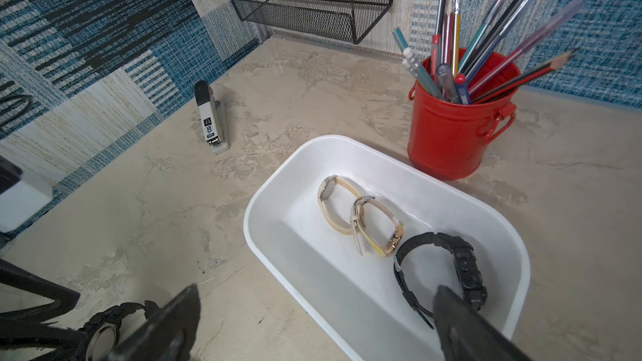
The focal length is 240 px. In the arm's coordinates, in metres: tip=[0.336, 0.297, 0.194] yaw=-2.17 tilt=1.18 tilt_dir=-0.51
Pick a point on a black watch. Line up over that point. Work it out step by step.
Black watch: pixel (474, 292)
Where the gripper would land: (349, 343)
Offset right in the picture ≈ 0.106 m
Offset up in the picture ≈ 0.034 m
Picture right, in the arm's axes = (cos(yaw), sin(yaw)) = (cos(-2.17), sin(-2.17)) = (-0.564, -0.826)
Picture up, in the arm's axes = (-sin(yaw), cos(yaw)) = (0.826, -0.564)
Move = offset right × picture right + offset up × picture up = 0.106 × (-0.564, -0.826) + 0.034 × (0.826, -0.564) = (-0.032, -0.107) m
Goal = tip + move = (0.336, 0.297) + (-0.032, -0.107) = (0.304, 0.190) m
Distance to move = √((-0.032)² + (-0.107)²) = 0.112 m
Lined up before moving (within 0.02 m)? 0.112 ≥ 0.02, so no
